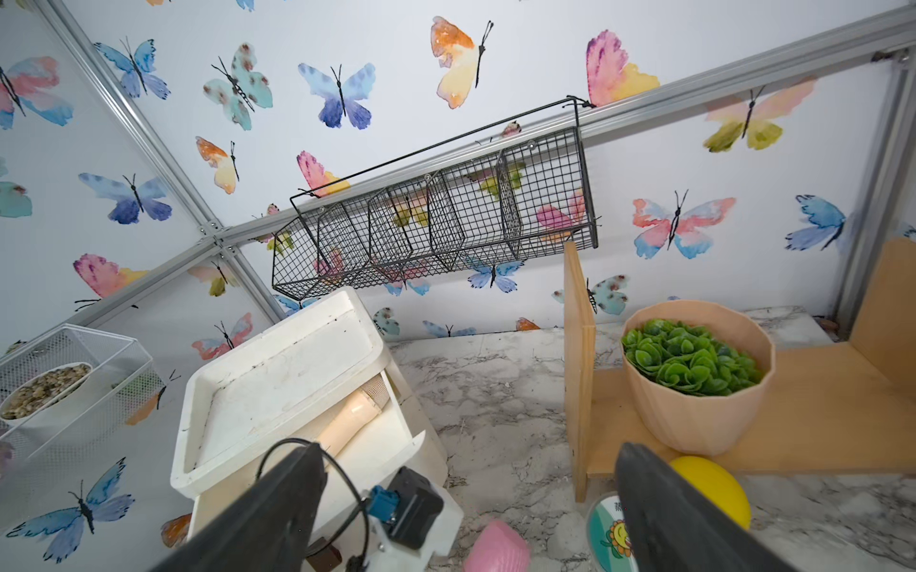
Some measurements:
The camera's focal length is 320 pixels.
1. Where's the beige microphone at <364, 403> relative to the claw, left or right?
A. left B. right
A
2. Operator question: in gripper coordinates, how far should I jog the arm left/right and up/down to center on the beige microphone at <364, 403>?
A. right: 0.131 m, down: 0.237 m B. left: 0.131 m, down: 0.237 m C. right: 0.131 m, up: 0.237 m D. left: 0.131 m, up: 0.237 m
B
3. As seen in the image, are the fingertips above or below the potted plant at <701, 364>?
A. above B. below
B
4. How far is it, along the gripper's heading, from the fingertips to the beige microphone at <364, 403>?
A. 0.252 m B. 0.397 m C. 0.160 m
A
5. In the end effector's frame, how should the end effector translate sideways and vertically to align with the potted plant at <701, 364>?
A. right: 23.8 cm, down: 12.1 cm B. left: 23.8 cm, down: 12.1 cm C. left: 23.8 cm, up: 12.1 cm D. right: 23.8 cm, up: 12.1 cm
A
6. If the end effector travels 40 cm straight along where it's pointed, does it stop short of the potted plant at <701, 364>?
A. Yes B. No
B
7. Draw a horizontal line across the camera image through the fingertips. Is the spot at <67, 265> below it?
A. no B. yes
A
